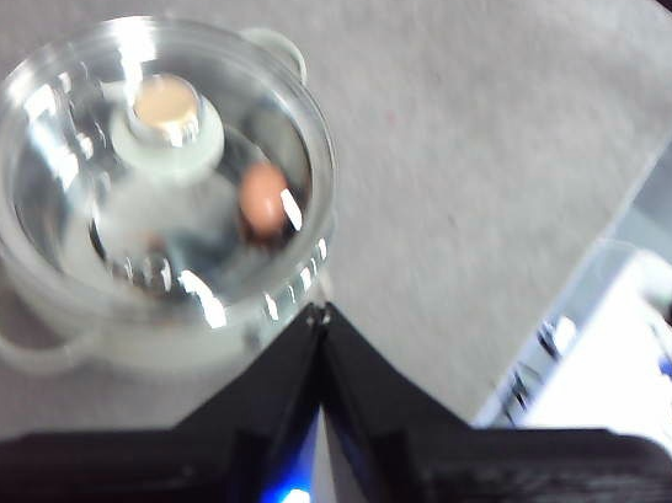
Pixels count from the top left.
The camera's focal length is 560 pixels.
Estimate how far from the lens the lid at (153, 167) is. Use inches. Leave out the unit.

13.8

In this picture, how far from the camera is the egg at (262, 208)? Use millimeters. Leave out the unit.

457

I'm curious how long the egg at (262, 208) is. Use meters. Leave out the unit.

0.067

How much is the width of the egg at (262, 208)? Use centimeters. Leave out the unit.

3.6

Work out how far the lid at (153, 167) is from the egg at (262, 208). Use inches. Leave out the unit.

4.9

